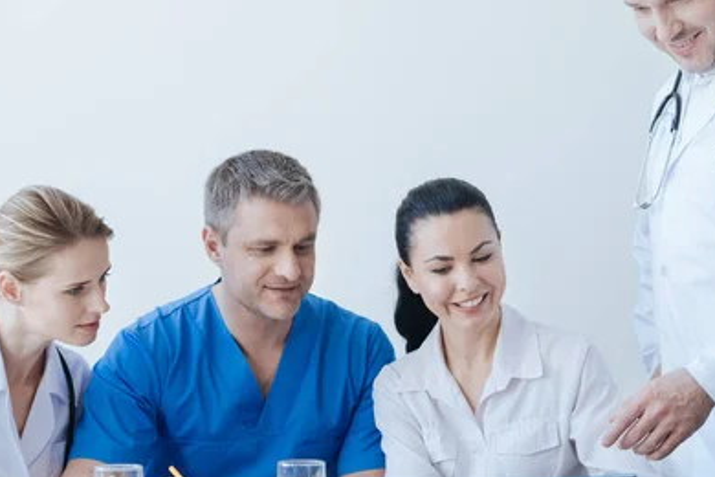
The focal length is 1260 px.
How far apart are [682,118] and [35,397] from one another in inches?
43.6

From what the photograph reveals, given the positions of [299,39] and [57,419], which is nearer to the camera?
[57,419]

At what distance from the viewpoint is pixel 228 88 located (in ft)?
8.96

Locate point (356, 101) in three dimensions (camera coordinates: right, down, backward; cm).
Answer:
(0, -29, -266)

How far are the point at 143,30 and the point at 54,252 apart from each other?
37.1 inches

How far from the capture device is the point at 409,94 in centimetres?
265

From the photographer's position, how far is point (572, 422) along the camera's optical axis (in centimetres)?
189

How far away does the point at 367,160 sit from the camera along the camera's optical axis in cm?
265

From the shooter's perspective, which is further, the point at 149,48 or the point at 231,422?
the point at 149,48

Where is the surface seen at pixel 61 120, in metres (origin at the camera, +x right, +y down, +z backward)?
(-0.66, -0.26, -2.81)

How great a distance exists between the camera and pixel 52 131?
9.21 ft

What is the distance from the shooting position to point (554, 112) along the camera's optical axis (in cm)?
257

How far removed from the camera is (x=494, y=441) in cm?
190

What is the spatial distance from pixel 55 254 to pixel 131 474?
555 mm

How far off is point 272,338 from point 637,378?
31.9 inches

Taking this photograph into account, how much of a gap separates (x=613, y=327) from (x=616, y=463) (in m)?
0.77

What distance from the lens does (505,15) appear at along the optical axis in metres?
2.61

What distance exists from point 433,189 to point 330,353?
1.15 feet

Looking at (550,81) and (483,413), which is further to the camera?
(550,81)

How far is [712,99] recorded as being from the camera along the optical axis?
184cm

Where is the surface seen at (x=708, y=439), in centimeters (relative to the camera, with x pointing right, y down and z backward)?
(50, 29, -178)
